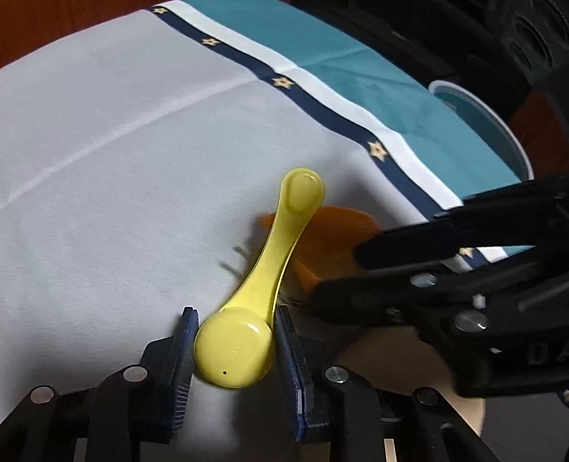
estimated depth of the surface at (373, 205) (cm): 17.9
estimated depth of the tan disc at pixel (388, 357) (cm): 11.7
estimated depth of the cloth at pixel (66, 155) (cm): 14.5
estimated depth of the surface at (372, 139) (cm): 20.8
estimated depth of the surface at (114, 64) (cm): 19.5
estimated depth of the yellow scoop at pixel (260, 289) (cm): 11.6
